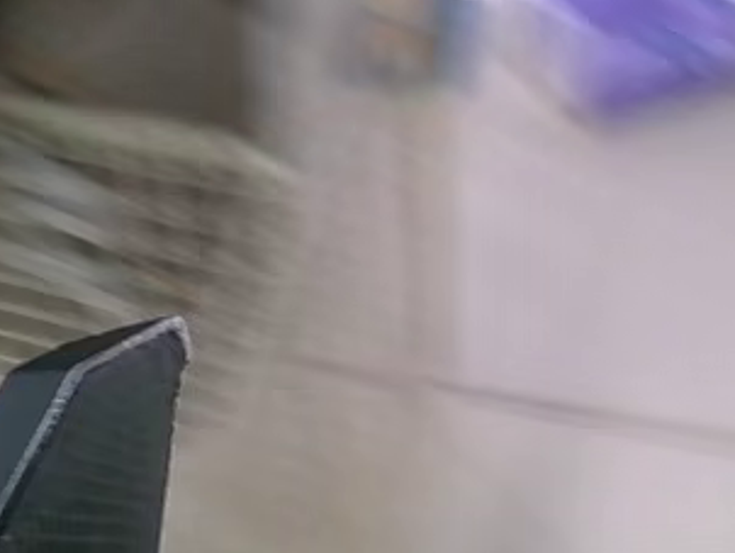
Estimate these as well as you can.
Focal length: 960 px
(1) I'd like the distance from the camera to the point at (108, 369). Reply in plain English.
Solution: Roughly 8.5cm from the viewpoint.
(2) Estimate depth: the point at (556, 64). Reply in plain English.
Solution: Estimated at 53.4cm.
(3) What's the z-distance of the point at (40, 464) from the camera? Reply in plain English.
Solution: It's about 6.9cm away.
